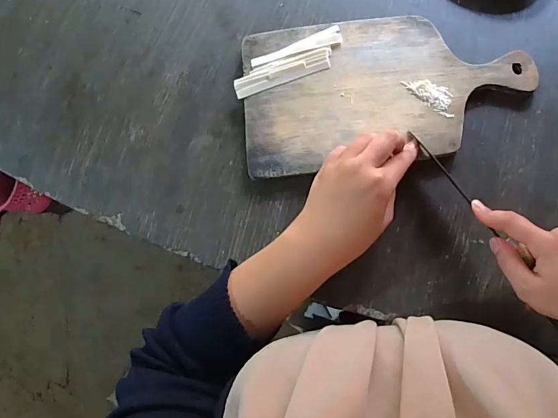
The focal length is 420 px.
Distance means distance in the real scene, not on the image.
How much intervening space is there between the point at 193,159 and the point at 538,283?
0.346 m

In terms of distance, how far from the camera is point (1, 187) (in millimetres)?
1337

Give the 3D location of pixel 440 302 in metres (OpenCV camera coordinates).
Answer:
(0.151, 0.093, 0.368)

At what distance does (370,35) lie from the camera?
39.9 centimetres

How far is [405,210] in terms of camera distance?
1.268 feet

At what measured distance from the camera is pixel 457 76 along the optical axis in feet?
1.250

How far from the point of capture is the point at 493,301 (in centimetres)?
35.5

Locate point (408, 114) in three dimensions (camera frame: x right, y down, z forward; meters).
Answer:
(0.127, -0.092, 0.385)

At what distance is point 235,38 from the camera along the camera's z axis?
43.8 cm

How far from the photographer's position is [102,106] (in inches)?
17.91

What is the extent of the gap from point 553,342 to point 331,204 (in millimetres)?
271

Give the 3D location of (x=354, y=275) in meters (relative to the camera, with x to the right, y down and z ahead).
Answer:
(0.070, 0.063, 0.384)

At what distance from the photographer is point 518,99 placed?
1.249ft

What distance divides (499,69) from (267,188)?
276mm

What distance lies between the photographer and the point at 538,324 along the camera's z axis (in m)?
0.339
